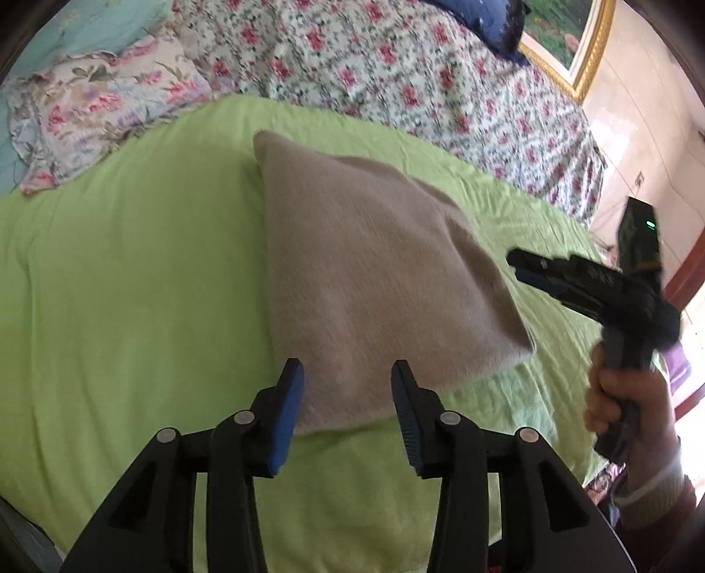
camera range to the floral quilt at 397,66 (cm) ... 41
the green bedsheet at 132,282 depth value (cm) ... 16
the spot at 427,409 distance to camera (cm) ... 8
the spot at 145,396/the spot at 508,433 farther from lens ... spot at 508,433
foreground pick, the beige knit garment at 370,282 vs the spot at 219,403 ... spot at 219,403
the spot at 345,249 compared to the spot at 213,425, nearer ... spot at 213,425
the spot at 315,142 camera depth (cm) ... 40
